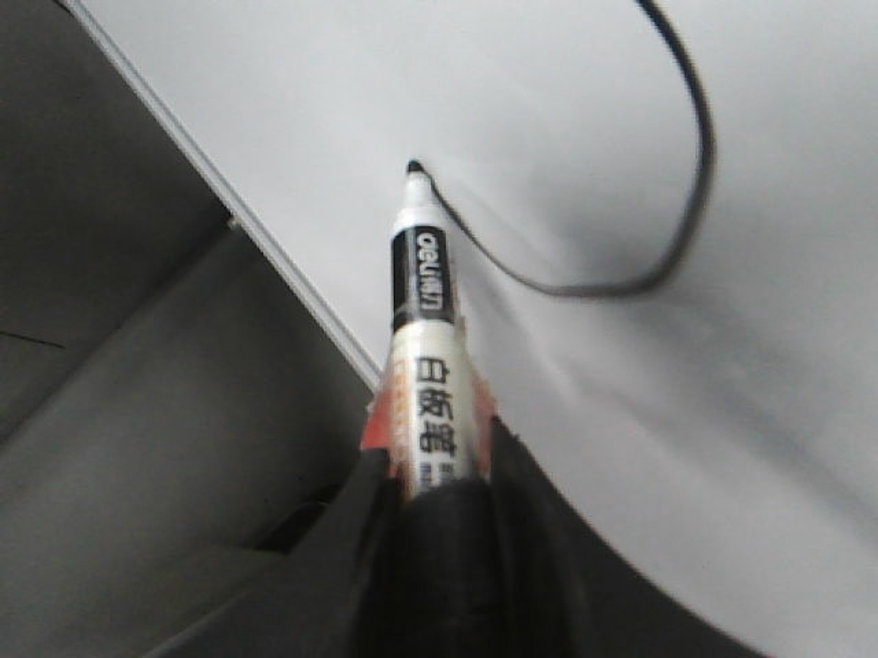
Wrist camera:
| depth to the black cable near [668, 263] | 135 mm |
